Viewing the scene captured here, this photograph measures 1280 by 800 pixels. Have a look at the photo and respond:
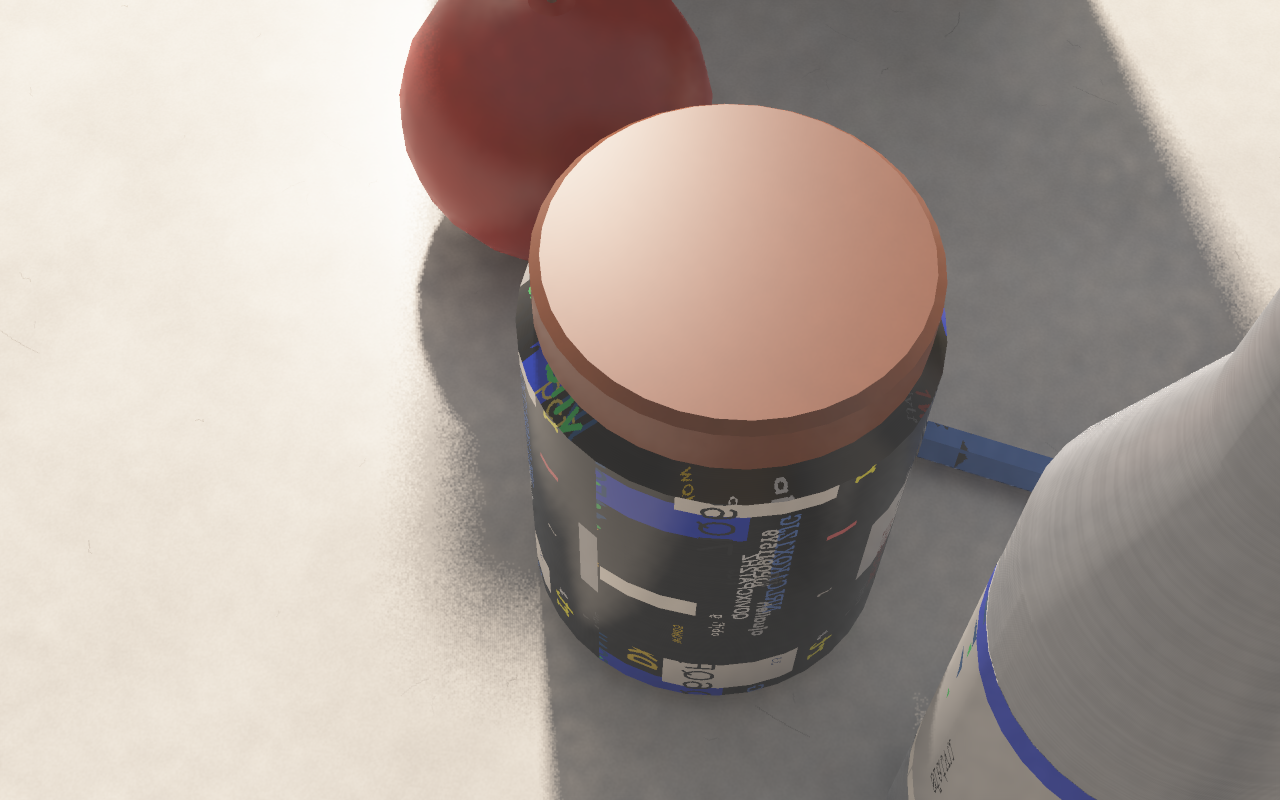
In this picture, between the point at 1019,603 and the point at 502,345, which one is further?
the point at 502,345

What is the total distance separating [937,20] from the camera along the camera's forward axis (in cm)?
47.1

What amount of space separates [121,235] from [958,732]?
0.909 feet

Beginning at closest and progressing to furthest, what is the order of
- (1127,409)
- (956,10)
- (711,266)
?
(1127,409), (711,266), (956,10)

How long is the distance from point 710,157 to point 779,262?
0.027 m

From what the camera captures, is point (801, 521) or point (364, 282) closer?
point (801, 521)

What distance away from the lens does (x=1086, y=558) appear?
0.202 meters

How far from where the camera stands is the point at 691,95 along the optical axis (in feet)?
1.239

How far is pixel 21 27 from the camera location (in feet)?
1.522

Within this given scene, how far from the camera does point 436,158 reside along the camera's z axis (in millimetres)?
375

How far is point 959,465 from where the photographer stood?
0.378 metres

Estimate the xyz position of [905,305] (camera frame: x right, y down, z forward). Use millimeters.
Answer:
(47, -17, 268)

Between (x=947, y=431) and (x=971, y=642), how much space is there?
0.449 feet

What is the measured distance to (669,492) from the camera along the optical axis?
26.9 centimetres

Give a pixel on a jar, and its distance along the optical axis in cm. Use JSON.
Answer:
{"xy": [724, 389], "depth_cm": 25.8}

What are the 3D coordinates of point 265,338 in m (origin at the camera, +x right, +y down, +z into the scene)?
(-0.100, -0.016, 0.403)

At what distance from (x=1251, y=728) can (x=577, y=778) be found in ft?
0.584

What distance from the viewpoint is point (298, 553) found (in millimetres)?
369
